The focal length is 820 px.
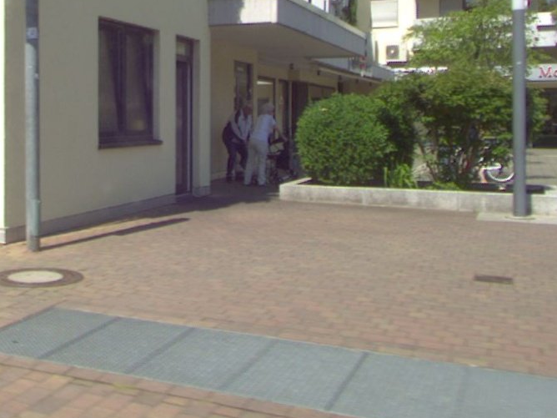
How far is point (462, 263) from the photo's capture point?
7944mm

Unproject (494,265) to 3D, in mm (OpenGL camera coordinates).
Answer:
(1809, -446, -7924)

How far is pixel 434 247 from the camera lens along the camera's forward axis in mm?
8787

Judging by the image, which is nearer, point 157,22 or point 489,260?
point 489,260

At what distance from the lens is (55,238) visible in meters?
8.40

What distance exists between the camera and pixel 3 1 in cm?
754

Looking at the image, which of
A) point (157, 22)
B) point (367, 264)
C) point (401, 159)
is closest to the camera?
point (367, 264)

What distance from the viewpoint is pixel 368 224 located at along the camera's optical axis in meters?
10.6

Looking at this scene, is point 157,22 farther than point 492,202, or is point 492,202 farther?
point 492,202

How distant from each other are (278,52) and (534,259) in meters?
11.9

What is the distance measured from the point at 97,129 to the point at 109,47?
4.20 ft

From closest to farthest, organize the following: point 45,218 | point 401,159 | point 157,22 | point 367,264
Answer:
point 367,264 < point 45,218 < point 157,22 < point 401,159

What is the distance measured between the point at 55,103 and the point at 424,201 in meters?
6.03

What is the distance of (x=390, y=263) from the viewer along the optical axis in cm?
781

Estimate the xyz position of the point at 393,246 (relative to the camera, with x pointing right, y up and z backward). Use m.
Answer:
(1.08, -0.34, -8.72)

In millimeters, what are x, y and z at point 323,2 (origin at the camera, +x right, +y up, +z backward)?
(1363, 6091, -25663)

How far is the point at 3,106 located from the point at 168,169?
4.24 metres

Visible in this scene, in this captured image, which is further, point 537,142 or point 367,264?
point 537,142

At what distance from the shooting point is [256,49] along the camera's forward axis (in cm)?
1840

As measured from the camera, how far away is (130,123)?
423 inches

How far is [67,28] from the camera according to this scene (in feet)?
28.6

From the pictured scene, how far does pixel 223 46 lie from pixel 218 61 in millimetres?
477

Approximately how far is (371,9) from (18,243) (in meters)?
32.1
